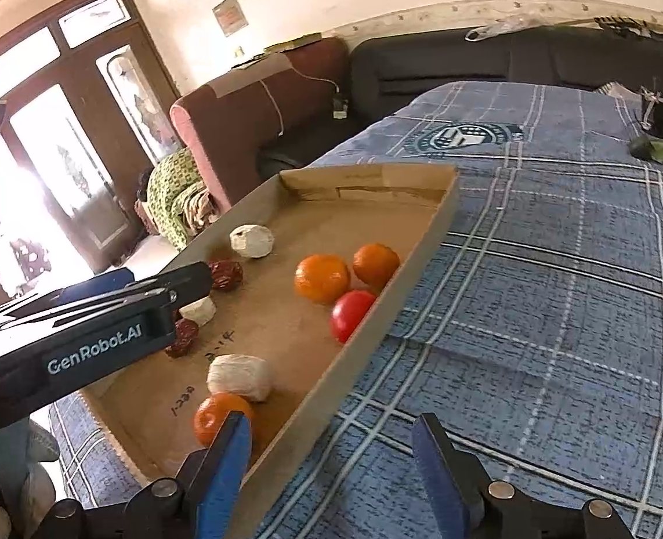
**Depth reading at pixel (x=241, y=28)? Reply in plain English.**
Roughly 2.054 m.

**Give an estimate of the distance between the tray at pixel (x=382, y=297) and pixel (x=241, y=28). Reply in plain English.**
Looks like 2.648 m.

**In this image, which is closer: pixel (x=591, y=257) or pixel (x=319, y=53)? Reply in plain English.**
Pixel (x=591, y=257) is nearer the lens.

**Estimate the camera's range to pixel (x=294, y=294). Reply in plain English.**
Its depth is about 0.255 m.

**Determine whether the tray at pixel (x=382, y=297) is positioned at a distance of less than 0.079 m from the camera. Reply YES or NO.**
NO

